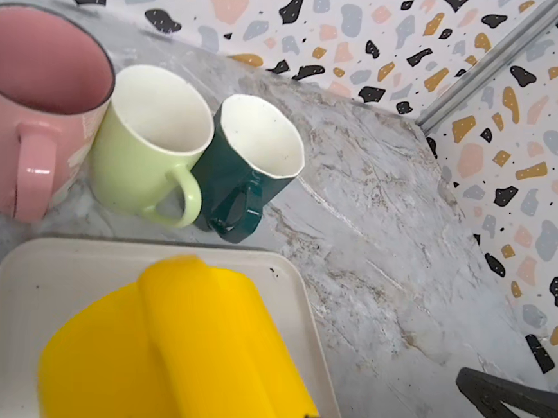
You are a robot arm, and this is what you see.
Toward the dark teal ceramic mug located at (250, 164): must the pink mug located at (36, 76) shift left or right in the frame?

right

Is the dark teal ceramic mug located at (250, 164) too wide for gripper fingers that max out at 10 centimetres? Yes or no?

no

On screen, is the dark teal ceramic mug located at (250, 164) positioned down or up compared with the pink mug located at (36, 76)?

down

